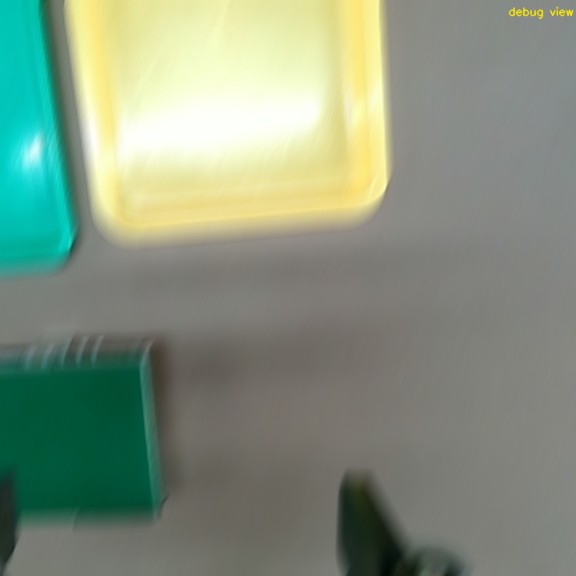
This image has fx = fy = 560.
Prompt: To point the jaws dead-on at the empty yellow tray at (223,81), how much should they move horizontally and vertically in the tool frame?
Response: Right: 1.8 cm, up: 20.9 cm.

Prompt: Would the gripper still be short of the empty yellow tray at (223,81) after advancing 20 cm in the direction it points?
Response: Yes.

